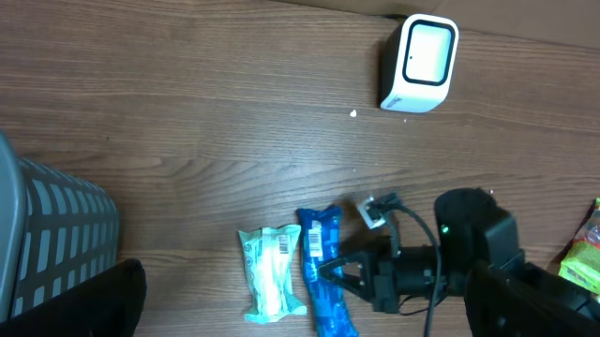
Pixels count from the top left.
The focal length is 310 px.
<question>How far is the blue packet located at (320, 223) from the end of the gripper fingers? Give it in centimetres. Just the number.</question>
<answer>33.2</answer>
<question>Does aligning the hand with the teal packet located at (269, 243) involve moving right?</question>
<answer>No</answer>
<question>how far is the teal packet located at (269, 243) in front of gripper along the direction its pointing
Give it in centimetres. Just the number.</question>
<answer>24.7</answer>
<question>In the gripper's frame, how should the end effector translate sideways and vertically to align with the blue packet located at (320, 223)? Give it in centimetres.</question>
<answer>right: 2.5 and down: 18.1</answer>
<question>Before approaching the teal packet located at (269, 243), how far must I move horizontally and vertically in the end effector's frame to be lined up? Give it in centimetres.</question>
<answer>left: 4.3 and down: 19.2</answer>
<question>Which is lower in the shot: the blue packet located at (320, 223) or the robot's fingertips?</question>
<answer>The robot's fingertips</answer>
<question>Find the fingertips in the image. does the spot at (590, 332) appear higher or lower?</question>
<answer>Lower</answer>
